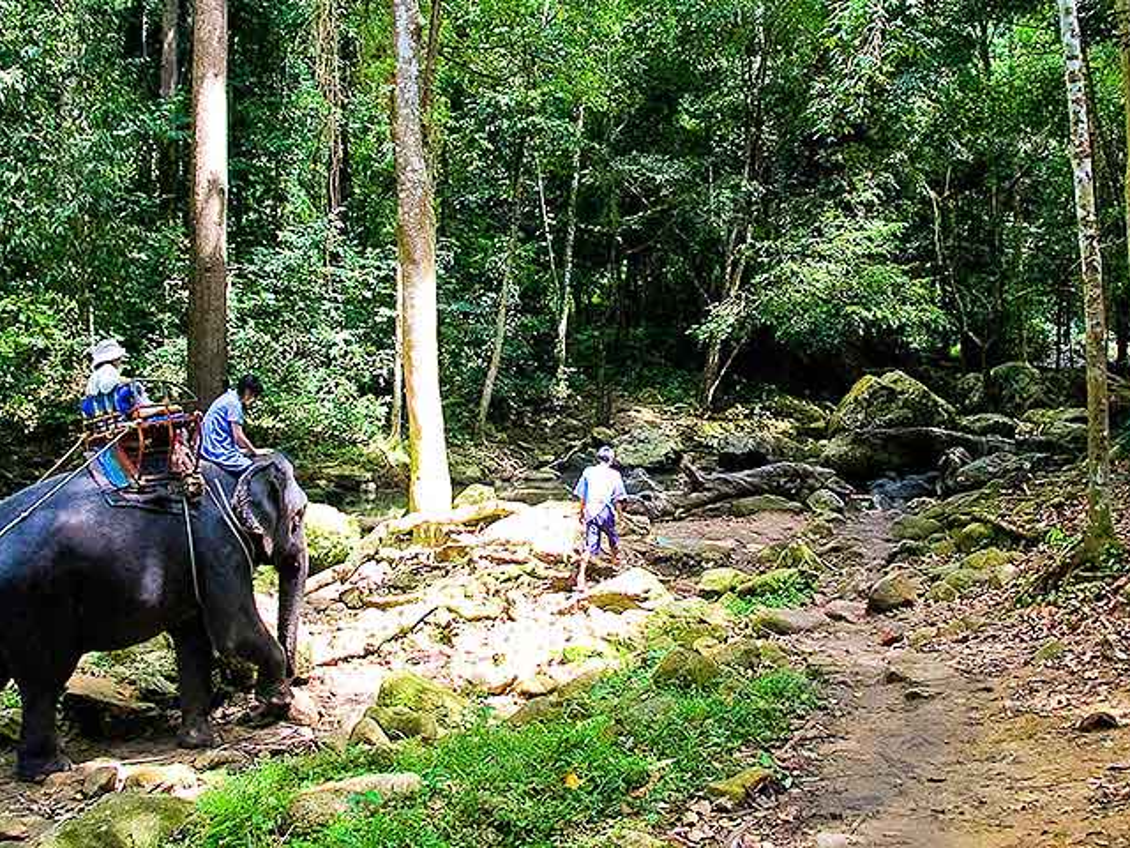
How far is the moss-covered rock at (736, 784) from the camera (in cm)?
578.1
